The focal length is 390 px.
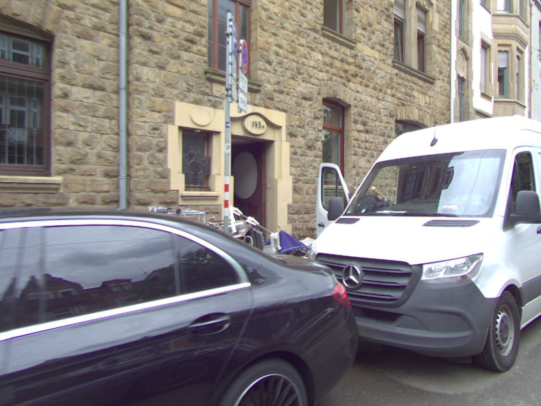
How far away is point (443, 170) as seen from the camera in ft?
17.5

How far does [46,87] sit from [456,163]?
5700mm

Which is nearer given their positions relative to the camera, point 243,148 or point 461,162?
point 461,162

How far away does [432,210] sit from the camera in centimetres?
397

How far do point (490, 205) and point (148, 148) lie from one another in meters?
4.68

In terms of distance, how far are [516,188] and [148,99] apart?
16.5ft

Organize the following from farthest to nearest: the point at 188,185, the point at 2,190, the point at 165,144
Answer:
the point at 188,185
the point at 165,144
the point at 2,190

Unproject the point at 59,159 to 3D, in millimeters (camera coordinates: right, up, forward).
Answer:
(-2874, 576, 5420)

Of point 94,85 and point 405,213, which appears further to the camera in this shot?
point 94,85

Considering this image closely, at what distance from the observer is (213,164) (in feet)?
22.9

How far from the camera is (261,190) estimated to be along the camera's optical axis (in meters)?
8.26

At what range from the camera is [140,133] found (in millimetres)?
6008

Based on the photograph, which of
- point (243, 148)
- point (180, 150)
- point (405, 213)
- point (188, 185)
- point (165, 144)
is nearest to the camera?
point (405, 213)

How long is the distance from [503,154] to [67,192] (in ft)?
17.9

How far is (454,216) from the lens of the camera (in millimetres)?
3677

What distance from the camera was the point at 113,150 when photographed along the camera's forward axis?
590 centimetres

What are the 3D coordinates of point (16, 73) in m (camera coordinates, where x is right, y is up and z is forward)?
(-3.39, 1.67, 5.30)

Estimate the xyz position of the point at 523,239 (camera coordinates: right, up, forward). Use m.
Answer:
(2.52, -0.35, 3.89)

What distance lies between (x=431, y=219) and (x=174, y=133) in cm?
423

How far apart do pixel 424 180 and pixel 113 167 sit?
14.9 feet

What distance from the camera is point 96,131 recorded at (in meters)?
5.74

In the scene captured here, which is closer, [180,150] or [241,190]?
[180,150]

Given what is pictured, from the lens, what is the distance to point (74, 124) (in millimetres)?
5528
